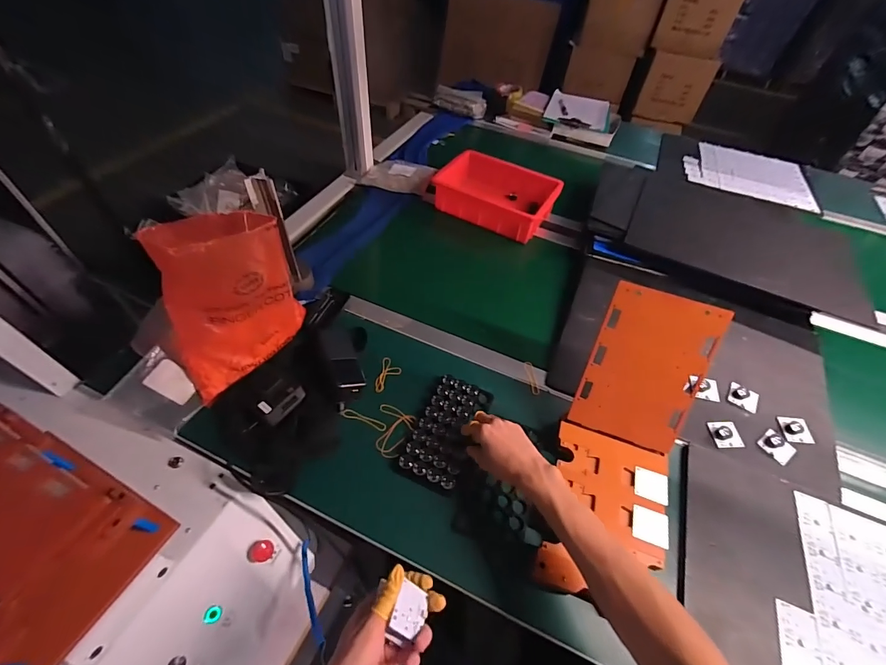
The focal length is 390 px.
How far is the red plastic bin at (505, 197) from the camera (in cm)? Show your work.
Endpoints: (436, 172), (548, 216)
Actual size: about 32.6 cm
Size in pixels = sqrt((548 - 436)^2 + (216 - 172)^2) = 120 px
Distance from the camera = focal length * actual size / size in pixels = 390 * 32.6 / 120 = 106.0 cm
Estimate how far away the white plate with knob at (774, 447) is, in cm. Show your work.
Endpoints: (762, 434), (791, 459)
Actual size: about 6.4 cm
Size in pixels = sqrt((791 - 762)^2 + (459 - 434)^2) = 38 px
Distance from the camera = focal length * actual size / size in pixels = 390 * 6.4 / 38 = 65.7 cm
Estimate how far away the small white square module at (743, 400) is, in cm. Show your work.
Endpoints: (728, 389), (758, 405)
Actual size: about 6.1 cm
Size in pixels = sqrt((758 - 728)^2 + (405 - 389)^2) = 34 px
Distance from the camera = focal length * actual size / size in pixels = 390 * 6.1 / 34 = 70.0 cm
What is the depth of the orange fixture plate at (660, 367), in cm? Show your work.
Endpoints: (678, 296), (623, 441)
Actual size: about 24.1 cm
Size in pixels = sqrt((678 - 623)^2 + (441 - 296)^2) = 155 px
Distance from the camera = focal length * actual size / size in pixels = 390 * 24.1 / 155 = 60.6 cm
